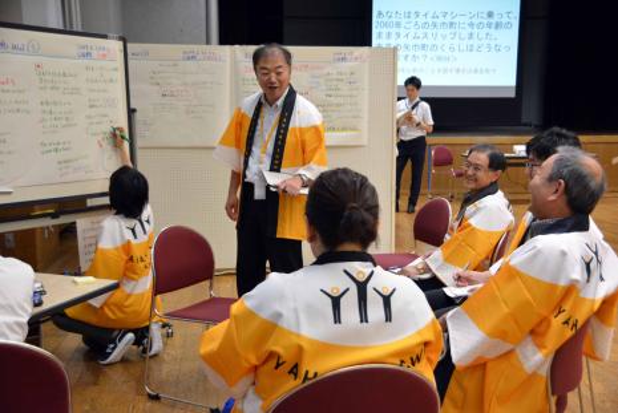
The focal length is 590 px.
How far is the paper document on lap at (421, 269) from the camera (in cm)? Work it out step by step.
Endpoints: (407, 275), (427, 265)
Real size: about 10.1 cm
Apparent size = sqrt((427 - 407)^2 + (275 - 265)^2) = 22 px
Distance = focal length * real size / apparent size = 590 * 10.1 / 22 = 270.9 cm
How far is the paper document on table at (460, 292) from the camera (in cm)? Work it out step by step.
Endpoints: (443, 288), (481, 286)
Real size: about 14.9 cm
Apparent size = sqrt((481 - 443)^2 + (288 - 286)^2) = 38 px
Distance = focal length * real size / apparent size = 590 * 14.9 / 38 = 231.3 cm
